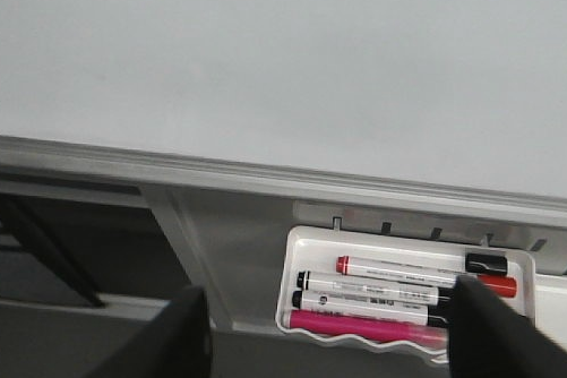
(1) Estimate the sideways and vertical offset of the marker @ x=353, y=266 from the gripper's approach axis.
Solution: right: 2.1 cm; down: 15.8 cm
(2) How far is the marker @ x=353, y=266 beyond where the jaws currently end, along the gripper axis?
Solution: 29.0 cm
